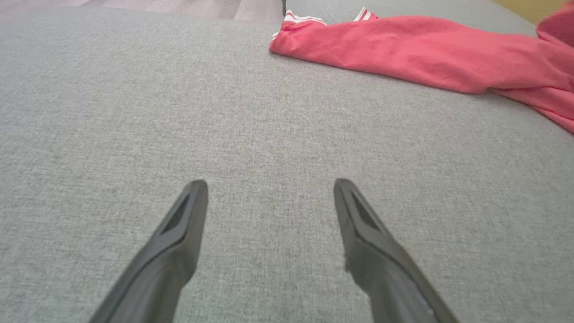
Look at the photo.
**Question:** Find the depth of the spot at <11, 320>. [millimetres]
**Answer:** 115 millimetres

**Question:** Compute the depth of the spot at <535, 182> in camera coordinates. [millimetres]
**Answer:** 209 millimetres

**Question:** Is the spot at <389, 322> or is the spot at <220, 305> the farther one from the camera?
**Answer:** the spot at <220, 305>

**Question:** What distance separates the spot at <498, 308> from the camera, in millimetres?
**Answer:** 148 millimetres

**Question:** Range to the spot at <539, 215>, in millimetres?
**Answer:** 189 millimetres

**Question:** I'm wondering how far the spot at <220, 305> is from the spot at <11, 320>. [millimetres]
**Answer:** 82 millimetres

